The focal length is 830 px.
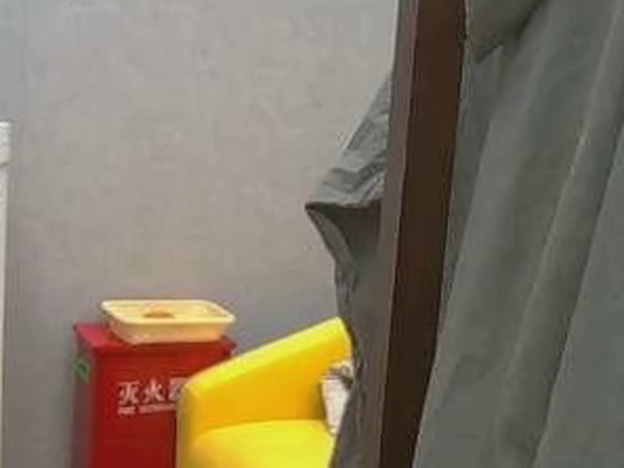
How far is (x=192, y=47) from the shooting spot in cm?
187.0

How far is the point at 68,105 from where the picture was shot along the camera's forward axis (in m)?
1.74

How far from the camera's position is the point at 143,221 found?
6.041 feet

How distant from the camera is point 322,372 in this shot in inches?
65.02

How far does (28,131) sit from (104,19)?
27.5 cm

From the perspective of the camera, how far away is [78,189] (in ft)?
5.81

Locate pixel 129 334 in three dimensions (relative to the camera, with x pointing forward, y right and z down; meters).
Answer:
(1.691, -0.368, 0.207)

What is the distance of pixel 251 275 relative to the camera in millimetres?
1979

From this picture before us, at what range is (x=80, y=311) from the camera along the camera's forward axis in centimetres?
179.3

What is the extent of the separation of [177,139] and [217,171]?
114mm

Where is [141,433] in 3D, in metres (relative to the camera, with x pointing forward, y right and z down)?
(1.692, -0.349, 0.412)

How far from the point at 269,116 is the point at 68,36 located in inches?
18.61

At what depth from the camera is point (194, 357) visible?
1.74m

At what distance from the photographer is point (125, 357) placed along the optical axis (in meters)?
1.67

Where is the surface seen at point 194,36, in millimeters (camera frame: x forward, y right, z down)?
(1868, -251, -422)
